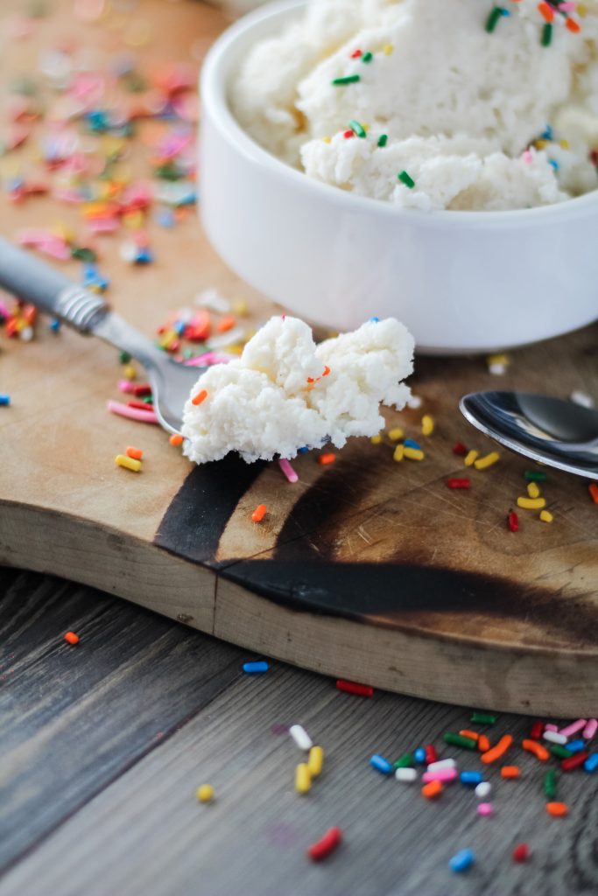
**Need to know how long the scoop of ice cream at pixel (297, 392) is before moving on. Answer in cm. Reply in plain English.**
Looks like 5.8 cm.

